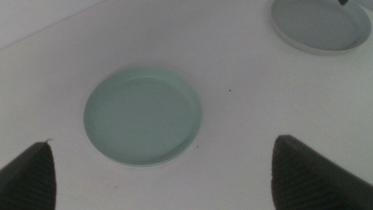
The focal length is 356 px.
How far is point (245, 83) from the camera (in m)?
0.61
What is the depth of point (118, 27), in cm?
70.5
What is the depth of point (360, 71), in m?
0.61
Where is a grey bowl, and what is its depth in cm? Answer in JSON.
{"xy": [318, 20], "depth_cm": 69.5}
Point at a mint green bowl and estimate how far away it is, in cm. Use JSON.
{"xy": [142, 117], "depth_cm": 56.6}
